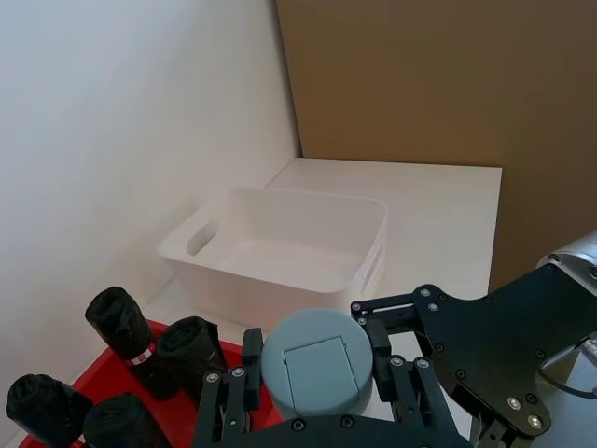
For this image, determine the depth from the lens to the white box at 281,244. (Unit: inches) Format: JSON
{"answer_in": 26.0}
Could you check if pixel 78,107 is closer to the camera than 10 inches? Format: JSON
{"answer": false}
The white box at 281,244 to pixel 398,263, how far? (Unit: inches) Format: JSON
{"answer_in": 8.1}
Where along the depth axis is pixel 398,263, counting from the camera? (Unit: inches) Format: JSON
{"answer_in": 23.0}
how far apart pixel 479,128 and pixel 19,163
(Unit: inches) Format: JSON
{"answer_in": 30.0}
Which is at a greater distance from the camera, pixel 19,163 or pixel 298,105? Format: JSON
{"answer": "pixel 298,105"}
